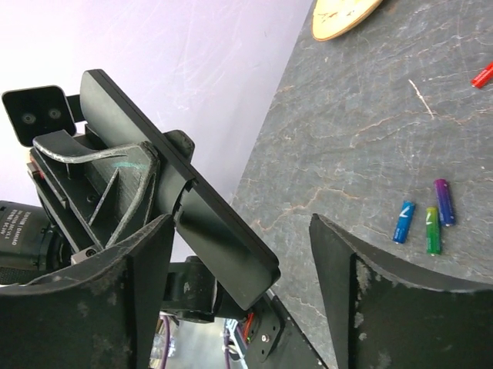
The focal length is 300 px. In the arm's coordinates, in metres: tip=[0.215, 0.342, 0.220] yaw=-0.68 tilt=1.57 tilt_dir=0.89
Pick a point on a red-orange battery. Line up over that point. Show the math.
Red-orange battery: pixel (480, 81)
Spot straight below the gripper: (240, 221)
Offset right in the picture ≈ 0.093 m
Offset up in the picture ≈ 0.158 m
Picture right, in the arm's axes = (cos(yaw), sin(yaw)) = (cos(-0.68), sin(-0.68)) = (0.778, -0.629)
Picture up, in the arm's axes = (-sin(yaw), cos(yaw)) = (0.629, 0.778)
Move = offset right × picture right + offset up × picture up = 0.093 × (0.778, -0.629) + 0.158 × (0.629, 0.778) = (0.172, 0.064) m
Target = tip + move = (0.215, 0.342) + (0.172, 0.064) = (0.387, 0.406) m
Length of the move = √(0.172² + 0.064²) = 0.184 m
Lined up already (within 0.02 m)? 0.184 ≥ 0.02, so no
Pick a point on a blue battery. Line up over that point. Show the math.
Blue battery: pixel (404, 219)
Spot straight below the gripper: (240, 221)
Offset right in the picture ≈ -0.022 m, ignoring height (the point only appears right of the landing spot because of the viewpoint)
Offset up in the picture ≈ 0.076 m
Picture right, in the arm's axes = (cos(yaw), sin(yaw)) = (cos(-0.68), sin(-0.68)) = (0.778, -0.629)
Picture up, in the arm's axes = (-sin(yaw), cos(yaw)) = (0.629, 0.778)
Move = offset right × picture right + offset up × picture up = -0.022 × (0.778, -0.629) + 0.076 × (0.629, 0.778) = (0.031, 0.073) m
Target = tip + move = (0.215, 0.342) + (0.031, 0.073) = (0.246, 0.415) m
Length of the move = √(0.031² + 0.073²) = 0.079 m
Lined up already (within 0.02 m)? 0.079 ≥ 0.02, so no
